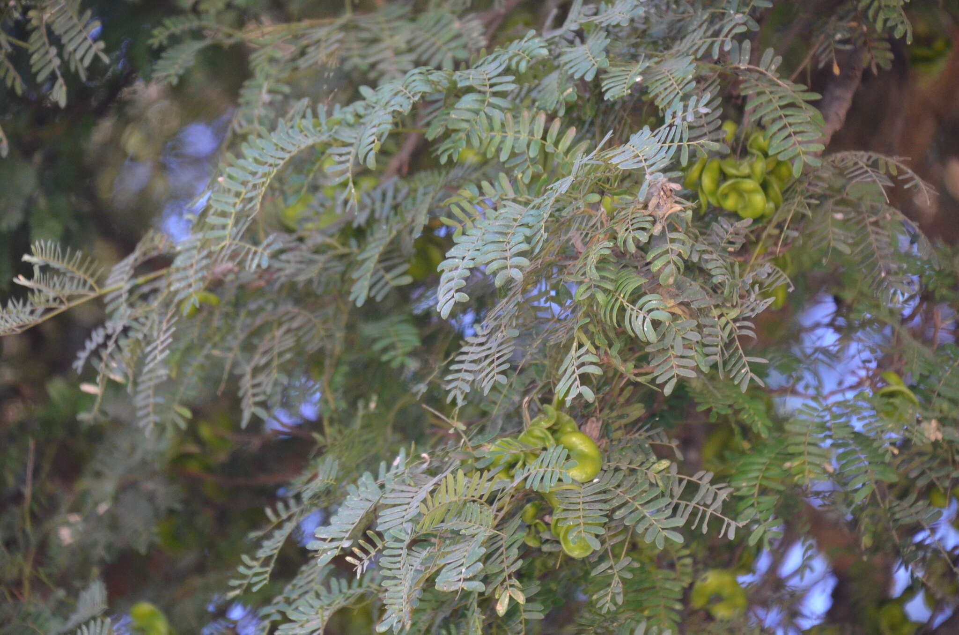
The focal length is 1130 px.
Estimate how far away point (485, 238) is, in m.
0.677
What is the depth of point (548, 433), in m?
0.699
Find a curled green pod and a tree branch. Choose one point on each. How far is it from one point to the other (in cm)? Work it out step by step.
Curled green pod: pixel (718, 594), depth ≈ 85.9 cm
Tree branch: pixel (840, 96), depth ≈ 86.0 cm
Difference in the image plane ≈ 39.1 cm
Depth difference = 86.0 - 85.9 = 0.1 cm
Total distance = sqrt(difference in the image plane^2 + depth difference^2) = sqrt(39.1^2 + 0.1^2) = 39.1 cm
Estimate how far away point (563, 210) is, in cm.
70.1
